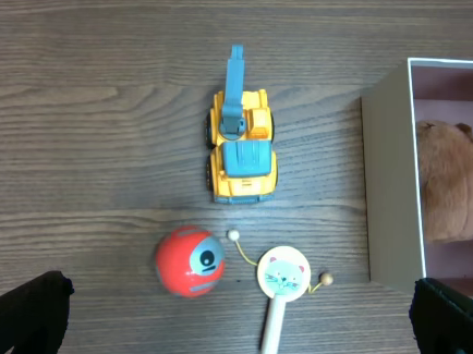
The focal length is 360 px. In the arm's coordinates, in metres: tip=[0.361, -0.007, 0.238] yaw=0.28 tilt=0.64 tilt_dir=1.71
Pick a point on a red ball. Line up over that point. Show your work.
Red ball: pixel (191, 249)
Where the gripper would land: (216, 249)
Gap right in the picture ~ -0.021 m
Gap up in the picture ~ 0.000 m
Picture right, in the arm's axes = (cos(yaw), sin(yaw)) = (cos(0.28), sin(0.28)) = (0.961, 0.276)
Picture up, in the arm's axes = (-sin(yaw), cos(yaw)) = (-0.276, 0.961)
Move = gap right * picture right + gap up * picture up = -0.021 * (0.961, 0.276) + 0.000 * (-0.276, 0.961) = (-0.020, -0.006) m
Target = tip + move = (0.361, -0.007) + (-0.020, -0.006) = (0.341, -0.013) m
Length of the move = sqrt((-0.020)**2 + (-0.006)**2) = 0.021 m
Already lined up (within 0.02 m)? 0.021 >= 0.02, so no
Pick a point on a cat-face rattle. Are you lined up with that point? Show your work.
Cat-face rattle: pixel (282, 271)
Where the gripper would land: (216, 249)
Gap right in the picture ~ 0.063 m
Gap up in the picture ~ -0.023 m
Picture right, in the arm's axes = (cos(yaw), sin(yaw)) = (cos(0.28), sin(0.28)) = (0.961, 0.276)
Picture up, in the arm's axes = (-sin(yaw), cos(yaw)) = (-0.276, 0.961)
Move = gap right * picture right + gap up * picture up = 0.063 * (0.961, 0.276) + (-0.023) * (-0.276, 0.961) = (0.067, -0.005) m
Target = tip + move = (0.361, -0.007) + (0.067, -0.005) = (0.428, -0.012) m
Length of the move = sqrt(0.067**2 + (-0.005)**2) = 0.067 m
Lined up (within 0.02 m)? 0.067 >= 0.02, so no
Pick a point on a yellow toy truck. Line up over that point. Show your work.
Yellow toy truck: pixel (239, 124)
Where the gripper would land: (216, 249)
Gap right in the picture ~ 0.015 m
Gap up in the picture ~ 0.099 m
Picture right, in the arm's axes = (cos(yaw), sin(yaw)) = (cos(0.28), sin(0.28)) = (0.961, 0.276)
Picture up, in the arm's axes = (-sin(yaw), cos(yaw)) = (-0.276, 0.961)
Move = gap right * picture right + gap up * picture up = 0.015 * (0.961, 0.276) + 0.099 * (-0.276, 0.961) = (-0.013, 0.099) m
Target = tip + move = (0.361, -0.007) + (-0.013, 0.099) = (0.348, 0.092) m
Length of the move = sqrt((-0.013)**2 + 0.099**2) = 0.100 m
Already lined up (within 0.02 m)? 0.100 >= 0.02, so no
